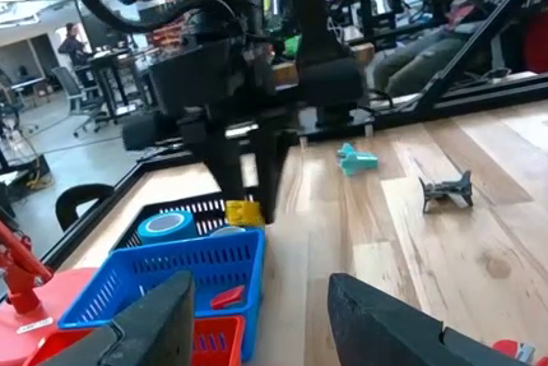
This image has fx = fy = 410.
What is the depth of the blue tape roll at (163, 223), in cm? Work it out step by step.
Physical size ≈ 6.6 cm
Edges: (136, 230), (194, 222)
Size in the image = √((194 - 136)² + (230 - 222)²) = 59 px
Distance from the camera = focal length · physical size / size in the image = 410 · 6.6 / 59 = 45.9 cm
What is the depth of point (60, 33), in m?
4.71
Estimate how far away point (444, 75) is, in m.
0.66
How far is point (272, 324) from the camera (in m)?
0.35
